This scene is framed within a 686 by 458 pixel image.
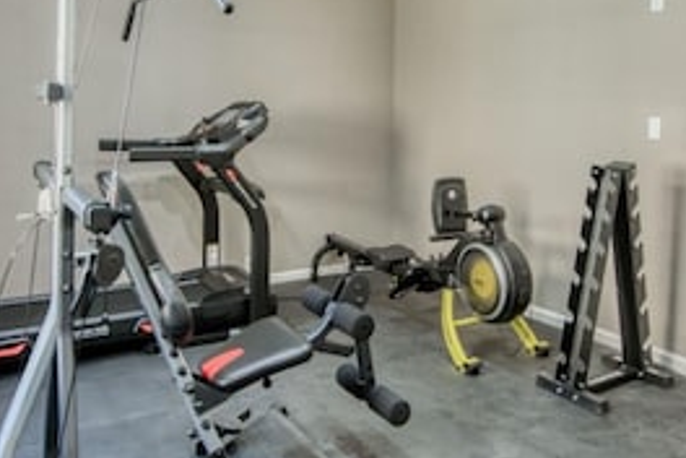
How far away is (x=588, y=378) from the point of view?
3.49 metres

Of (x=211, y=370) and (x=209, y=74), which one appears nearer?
(x=211, y=370)

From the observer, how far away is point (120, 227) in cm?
203

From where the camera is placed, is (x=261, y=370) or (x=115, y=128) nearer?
(x=261, y=370)

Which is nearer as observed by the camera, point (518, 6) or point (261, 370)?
point (261, 370)

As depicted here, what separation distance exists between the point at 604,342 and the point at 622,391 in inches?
24.8

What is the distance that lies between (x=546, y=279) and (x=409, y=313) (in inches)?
34.7

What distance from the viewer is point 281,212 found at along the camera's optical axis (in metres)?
5.19

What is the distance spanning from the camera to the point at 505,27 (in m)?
4.48

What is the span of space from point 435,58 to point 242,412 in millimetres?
3164

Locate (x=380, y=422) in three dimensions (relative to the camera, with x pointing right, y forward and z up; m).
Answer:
(0.16, 3.10, -0.80)

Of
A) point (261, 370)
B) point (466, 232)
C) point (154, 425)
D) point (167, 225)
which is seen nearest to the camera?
point (261, 370)

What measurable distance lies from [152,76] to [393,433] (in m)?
2.81

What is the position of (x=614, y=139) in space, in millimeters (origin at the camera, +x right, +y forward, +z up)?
(1471, 3852, 502)

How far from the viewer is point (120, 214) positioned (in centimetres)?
189

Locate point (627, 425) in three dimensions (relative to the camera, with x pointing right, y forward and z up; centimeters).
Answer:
(119, 309, -80)

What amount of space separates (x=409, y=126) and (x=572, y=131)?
5.23 ft

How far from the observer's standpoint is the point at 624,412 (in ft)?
10.5

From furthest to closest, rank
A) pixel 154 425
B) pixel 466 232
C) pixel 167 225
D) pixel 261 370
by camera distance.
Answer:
1. pixel 167 225
2. pixel 466 232
3. pixel 154 425
4. pixel 261 370

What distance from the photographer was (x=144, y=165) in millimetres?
4574

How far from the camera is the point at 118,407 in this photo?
326 centimetres

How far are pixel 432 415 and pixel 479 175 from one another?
2.06 meters

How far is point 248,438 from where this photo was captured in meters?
2.93
